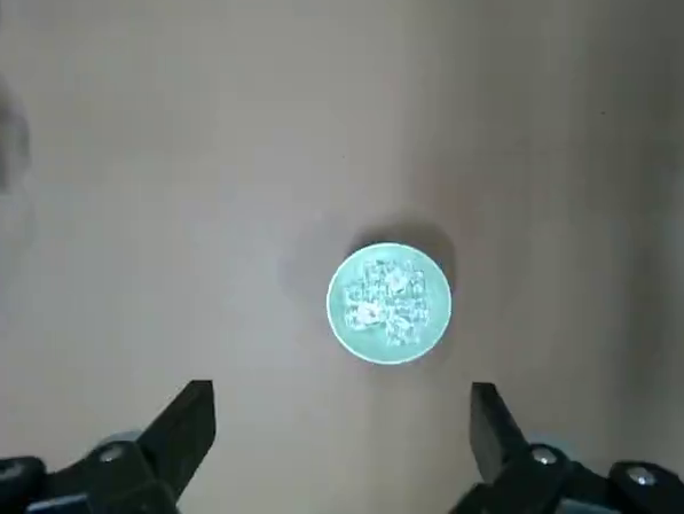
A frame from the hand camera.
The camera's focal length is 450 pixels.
Distance between end-effector fingertips and the small pale green bowl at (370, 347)? Tell me briefly.

Estimated at 35.6 cm.

